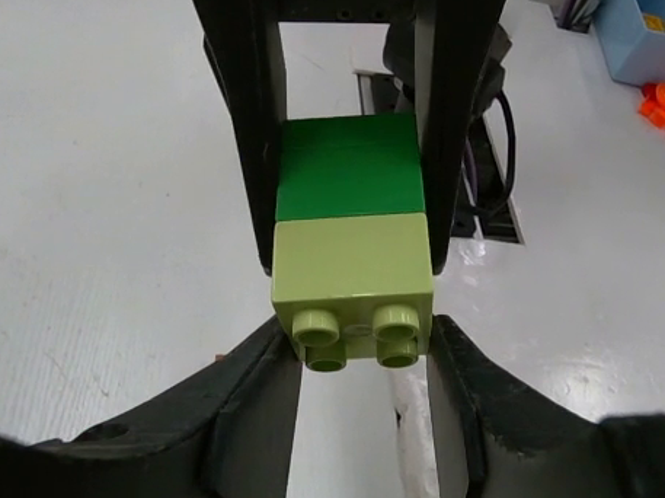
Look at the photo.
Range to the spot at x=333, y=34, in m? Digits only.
0.611

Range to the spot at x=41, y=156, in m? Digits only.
0.442

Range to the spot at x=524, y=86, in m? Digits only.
0.619

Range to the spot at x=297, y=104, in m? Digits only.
0.530

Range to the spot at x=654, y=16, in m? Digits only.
0.679

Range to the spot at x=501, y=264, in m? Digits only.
0.455

